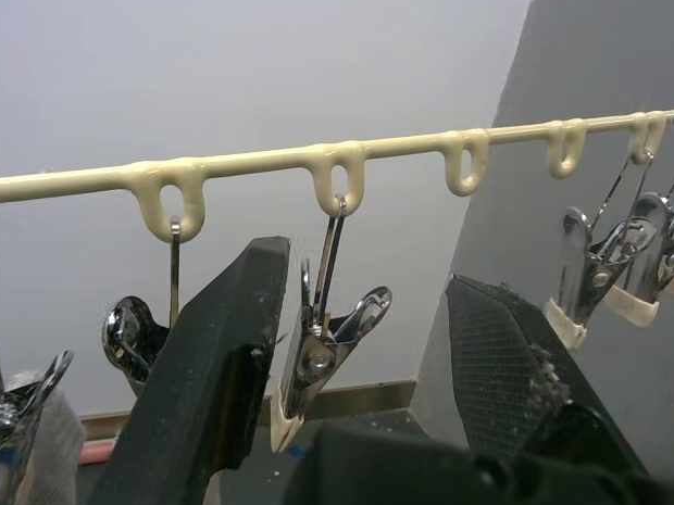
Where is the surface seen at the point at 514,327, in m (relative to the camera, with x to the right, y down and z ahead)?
(0.032, 0.014, 0.078)

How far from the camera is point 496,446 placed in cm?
7.4

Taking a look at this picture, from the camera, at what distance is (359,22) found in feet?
2.317

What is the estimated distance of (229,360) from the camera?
66 mm

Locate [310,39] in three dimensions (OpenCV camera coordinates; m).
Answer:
(-0.044, -0.347, 0.693)

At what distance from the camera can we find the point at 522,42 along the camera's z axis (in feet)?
2.448

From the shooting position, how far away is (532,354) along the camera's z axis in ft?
0.232

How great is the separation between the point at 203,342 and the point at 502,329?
0.054 metres

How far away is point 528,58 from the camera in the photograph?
2.421 ft

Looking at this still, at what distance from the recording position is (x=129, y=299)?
0.139 m

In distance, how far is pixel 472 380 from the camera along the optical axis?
0.285 ft

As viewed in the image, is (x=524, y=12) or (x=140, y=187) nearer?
(x=140, y=187)

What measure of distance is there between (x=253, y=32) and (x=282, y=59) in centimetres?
5.8

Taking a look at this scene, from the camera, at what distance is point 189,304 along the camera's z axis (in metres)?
0.076

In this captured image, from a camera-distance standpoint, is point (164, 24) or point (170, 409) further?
point (164, 24)

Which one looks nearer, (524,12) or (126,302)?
(126,302)

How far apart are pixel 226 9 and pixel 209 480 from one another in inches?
28.37

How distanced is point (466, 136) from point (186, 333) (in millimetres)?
120

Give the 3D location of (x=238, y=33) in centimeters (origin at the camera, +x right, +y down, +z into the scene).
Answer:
(-15.4, -34.2, 66.0)

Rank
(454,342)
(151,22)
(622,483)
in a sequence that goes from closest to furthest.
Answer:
(622,483) → (454,342) → (151,22)

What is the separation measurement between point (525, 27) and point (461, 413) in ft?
2.742

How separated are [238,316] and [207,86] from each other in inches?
27.29

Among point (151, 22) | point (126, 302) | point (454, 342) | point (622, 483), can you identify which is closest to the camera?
point (622, 483)
